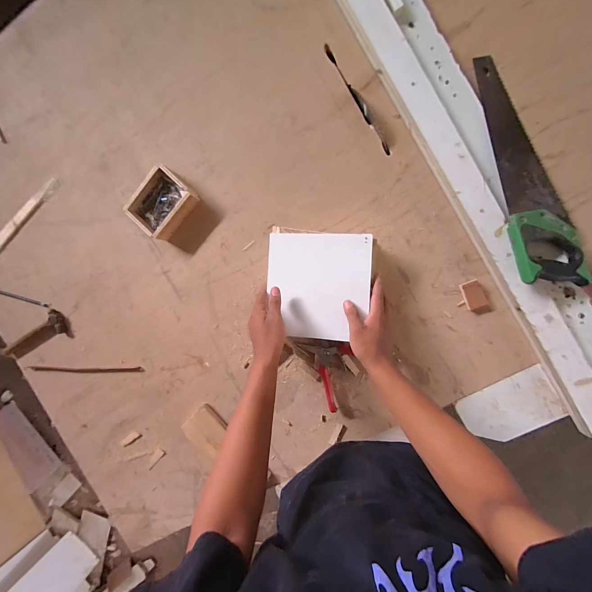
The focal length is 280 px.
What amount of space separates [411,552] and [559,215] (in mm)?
579

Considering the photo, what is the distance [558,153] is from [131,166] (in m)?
0.859

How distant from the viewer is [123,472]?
0.705 m

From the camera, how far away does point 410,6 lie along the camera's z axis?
0.520 metres

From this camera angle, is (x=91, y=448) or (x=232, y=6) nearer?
(x=232, y=6)

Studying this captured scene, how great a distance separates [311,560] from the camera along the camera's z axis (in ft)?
0.939

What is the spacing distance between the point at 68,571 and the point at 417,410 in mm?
2255

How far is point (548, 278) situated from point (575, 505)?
135.3 cm

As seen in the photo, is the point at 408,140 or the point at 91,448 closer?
the point at 408,140

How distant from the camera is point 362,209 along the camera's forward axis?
1.887 feet

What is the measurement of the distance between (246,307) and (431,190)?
451 millimetres

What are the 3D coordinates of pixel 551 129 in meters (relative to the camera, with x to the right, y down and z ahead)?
(0.466, -0.302, 0.504)

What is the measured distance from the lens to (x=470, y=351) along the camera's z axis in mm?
545

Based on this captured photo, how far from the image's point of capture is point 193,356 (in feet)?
2.157

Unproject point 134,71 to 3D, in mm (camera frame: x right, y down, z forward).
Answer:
(-347, -483, 638)

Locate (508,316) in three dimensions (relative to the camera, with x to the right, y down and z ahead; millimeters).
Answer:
(415, 41, 528)

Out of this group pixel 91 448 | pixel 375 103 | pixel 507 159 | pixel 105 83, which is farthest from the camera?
pixel 91 448

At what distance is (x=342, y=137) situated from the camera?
56.7 centimetres

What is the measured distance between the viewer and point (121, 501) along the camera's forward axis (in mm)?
717

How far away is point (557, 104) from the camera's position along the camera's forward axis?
49.9cm

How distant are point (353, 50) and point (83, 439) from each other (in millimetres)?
1069

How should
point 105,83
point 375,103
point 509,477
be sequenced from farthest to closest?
point 105,83, point 375,103, point 509,477

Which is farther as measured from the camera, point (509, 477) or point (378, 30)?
point (378, 30)
